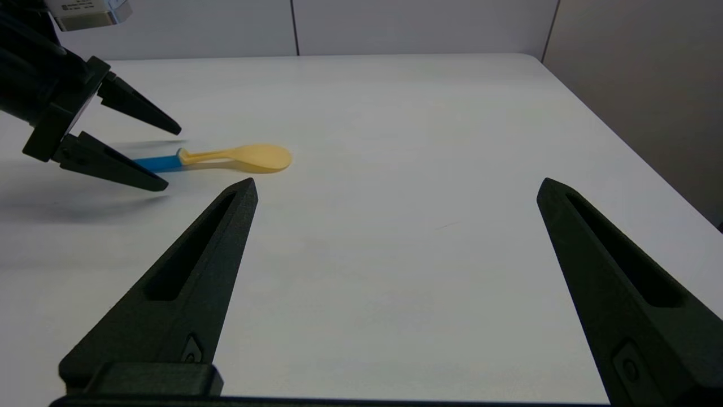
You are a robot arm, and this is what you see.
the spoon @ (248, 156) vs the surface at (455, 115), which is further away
the surface at (455, 115)

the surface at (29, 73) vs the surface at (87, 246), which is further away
the surface at (87, 246)

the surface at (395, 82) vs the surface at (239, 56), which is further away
the surface at (239, 56)

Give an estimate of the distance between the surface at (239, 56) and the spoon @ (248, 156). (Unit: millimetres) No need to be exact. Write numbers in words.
three hundred forty-three millimetres

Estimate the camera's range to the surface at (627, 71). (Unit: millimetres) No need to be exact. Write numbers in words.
five hundred ninety-two millimetres

